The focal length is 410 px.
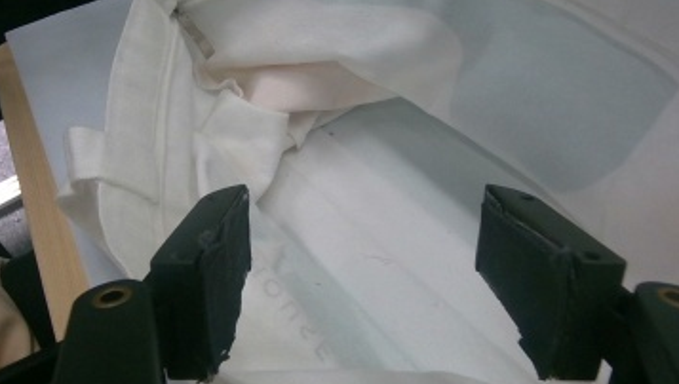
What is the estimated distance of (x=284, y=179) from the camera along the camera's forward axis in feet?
0.87

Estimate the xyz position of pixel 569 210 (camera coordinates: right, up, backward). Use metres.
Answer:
(0.116, -0.009, -0.210)

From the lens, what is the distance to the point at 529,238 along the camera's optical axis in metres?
0.08

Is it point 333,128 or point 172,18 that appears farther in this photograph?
point 333,128

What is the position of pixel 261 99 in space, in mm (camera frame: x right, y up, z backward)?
(-47, 55, -248)

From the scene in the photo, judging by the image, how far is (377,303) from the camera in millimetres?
215

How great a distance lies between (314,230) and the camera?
243 millimetres

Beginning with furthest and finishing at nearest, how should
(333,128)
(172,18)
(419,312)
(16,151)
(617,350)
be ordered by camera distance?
(16,151), (333,128), (172,18), (419,312), (617,350)

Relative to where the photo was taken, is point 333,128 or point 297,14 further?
point 333,128

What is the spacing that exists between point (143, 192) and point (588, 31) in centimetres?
19.6

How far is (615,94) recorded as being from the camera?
17.9 cm

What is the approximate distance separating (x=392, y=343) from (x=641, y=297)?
0.15 meters

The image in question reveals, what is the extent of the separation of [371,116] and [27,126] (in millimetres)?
290

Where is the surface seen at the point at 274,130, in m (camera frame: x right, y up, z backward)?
(-0.038, 0.036, -0.242)

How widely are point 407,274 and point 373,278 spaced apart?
1.8cm

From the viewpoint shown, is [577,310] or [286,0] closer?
[577,310]

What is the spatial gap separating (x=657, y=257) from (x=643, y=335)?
0.14 metres

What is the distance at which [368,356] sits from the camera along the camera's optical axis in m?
0.20

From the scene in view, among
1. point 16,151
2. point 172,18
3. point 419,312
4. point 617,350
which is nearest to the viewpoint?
point 617,350

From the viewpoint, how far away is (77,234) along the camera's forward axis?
267 mm

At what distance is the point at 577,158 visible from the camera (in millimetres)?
208

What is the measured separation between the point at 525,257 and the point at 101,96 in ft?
1.19

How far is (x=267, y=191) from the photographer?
26.1 centimetres
